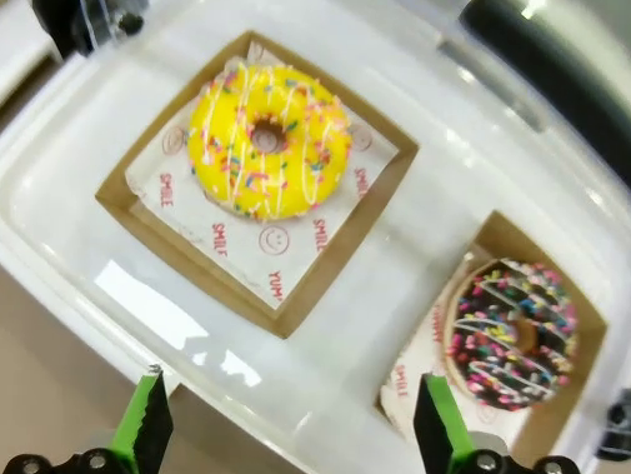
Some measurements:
(1) Answer with the object that is smaller in real life, the box at pixel (280, 319) or the yellow donut.
Solution: The yellow donut
(2) In the image, is the yellow donut up or down from the box at pixel (280, 319)?
Solution: Up
